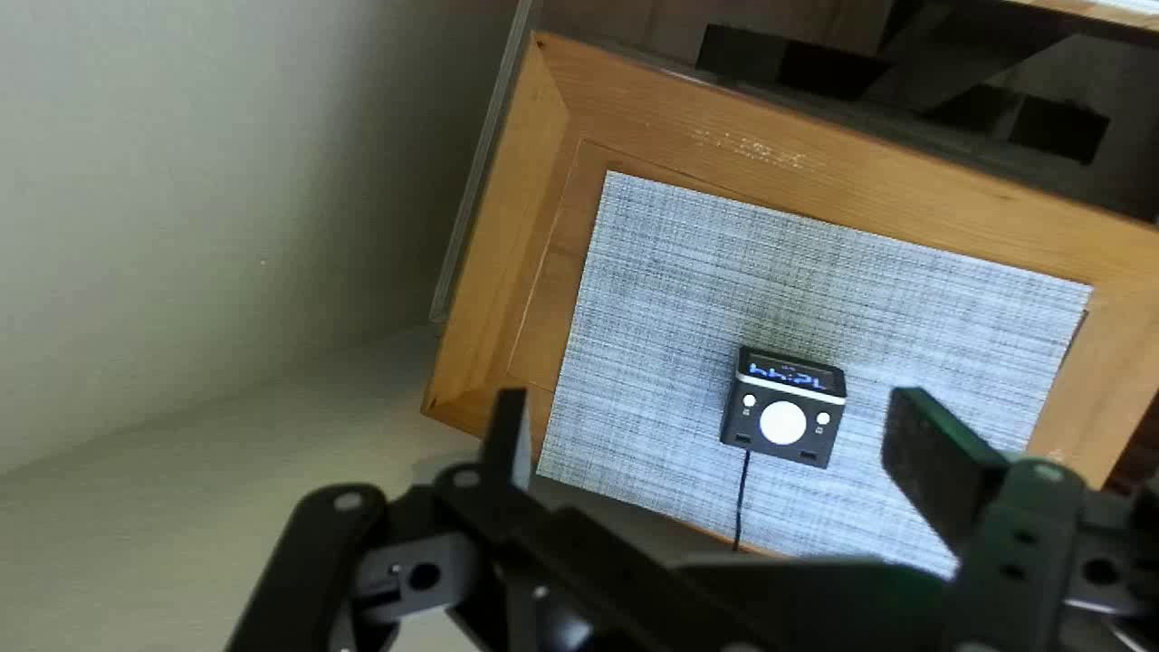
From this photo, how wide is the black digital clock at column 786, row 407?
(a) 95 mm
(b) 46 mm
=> (a)
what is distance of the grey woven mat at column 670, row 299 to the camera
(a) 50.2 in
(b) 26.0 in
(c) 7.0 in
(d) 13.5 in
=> (b)
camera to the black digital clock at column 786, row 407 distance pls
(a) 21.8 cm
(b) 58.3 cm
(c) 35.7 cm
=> (b)
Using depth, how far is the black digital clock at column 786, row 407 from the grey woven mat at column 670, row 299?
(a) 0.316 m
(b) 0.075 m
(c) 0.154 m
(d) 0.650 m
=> (c)
